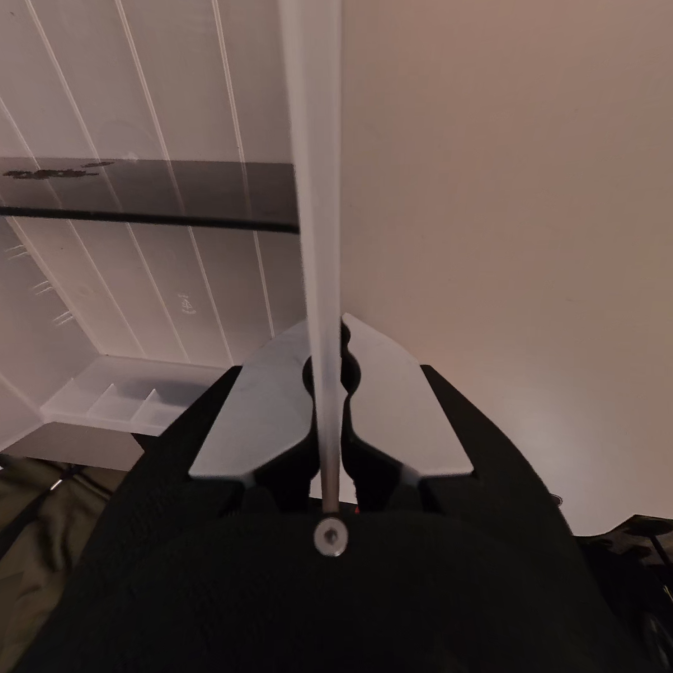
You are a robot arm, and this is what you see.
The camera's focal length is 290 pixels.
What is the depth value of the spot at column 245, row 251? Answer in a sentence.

Looking through the camera, the spot at column 245, row 251 is about 151 mm away.

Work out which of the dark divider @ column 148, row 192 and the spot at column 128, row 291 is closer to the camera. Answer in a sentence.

Depth-wise, of the dark divider @ column 148, row 192 and the spot at column 128, row 291, the nearer is the dark divider @ column 148, row 192.

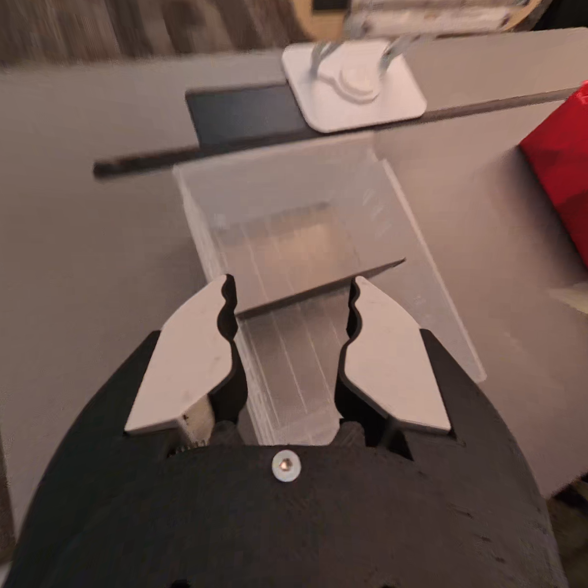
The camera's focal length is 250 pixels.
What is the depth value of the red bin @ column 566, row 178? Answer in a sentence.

Looking through the camera, the red bin @ column 566, row 178 is about 403 mm away.

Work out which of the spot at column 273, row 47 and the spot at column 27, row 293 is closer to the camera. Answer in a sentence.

Depth-wise, of the spot at column 273, row 47 and the spot at column 27, row 293, the nearer is the spot at column 27, row 293.

